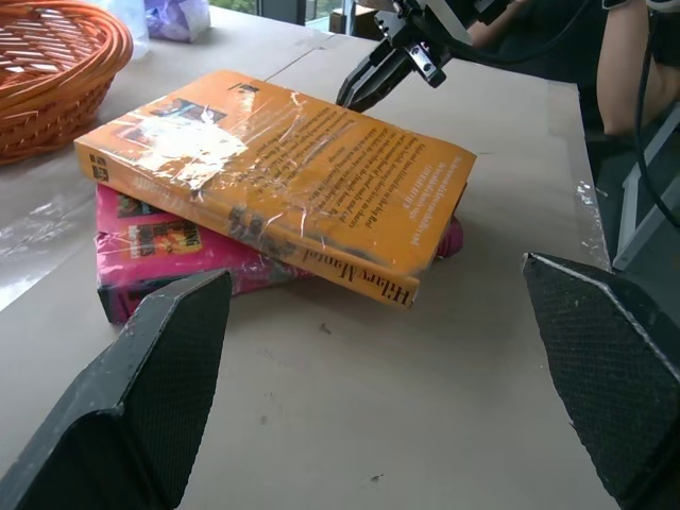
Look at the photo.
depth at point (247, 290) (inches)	9.0
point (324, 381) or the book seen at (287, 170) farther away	book seen at (287, 170)
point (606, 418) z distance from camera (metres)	0.071
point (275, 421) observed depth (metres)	0.184
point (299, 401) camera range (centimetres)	19.2
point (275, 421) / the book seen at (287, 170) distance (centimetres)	14.2
